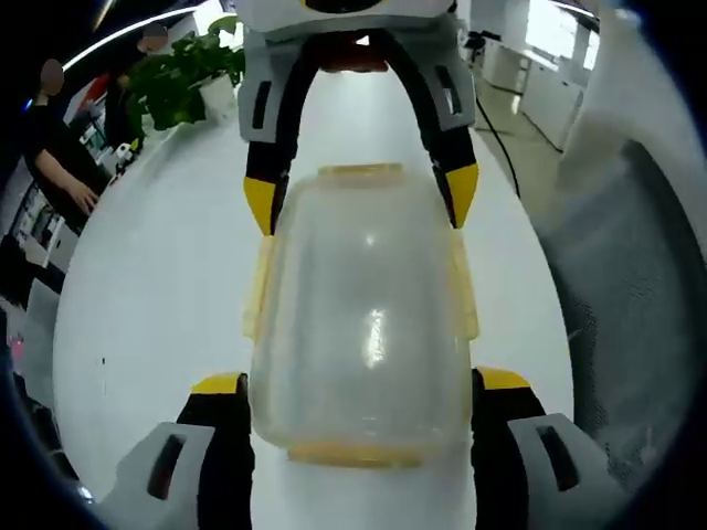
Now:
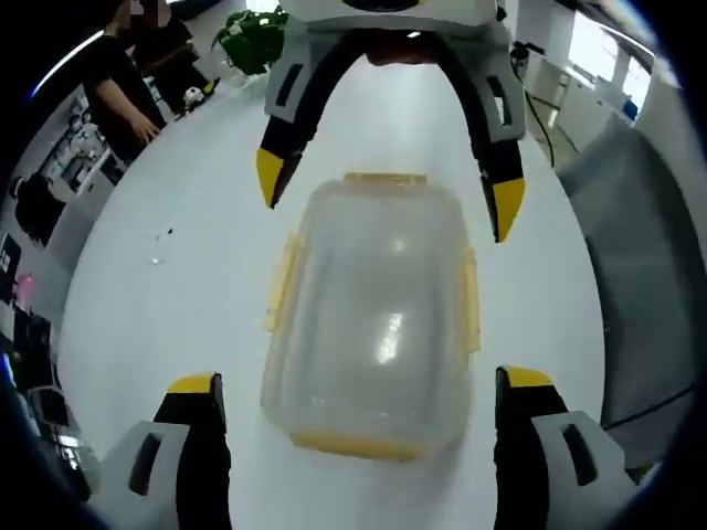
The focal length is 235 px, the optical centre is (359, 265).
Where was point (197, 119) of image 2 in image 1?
[122, 190]
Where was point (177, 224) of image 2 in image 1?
[106, 354]
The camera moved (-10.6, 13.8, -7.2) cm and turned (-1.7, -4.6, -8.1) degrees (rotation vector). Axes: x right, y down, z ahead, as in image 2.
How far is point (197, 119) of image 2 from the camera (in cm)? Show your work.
Same point in image 1: (122, 190)
Lens distortion: too large to triangulate
Estimated depth ≈ 49.3 cm
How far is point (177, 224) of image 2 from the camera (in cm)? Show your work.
Same point in image 1: (106, 354)
Lens distortion: too large to triangulate
Estimated depth ≈ 27.5 cm
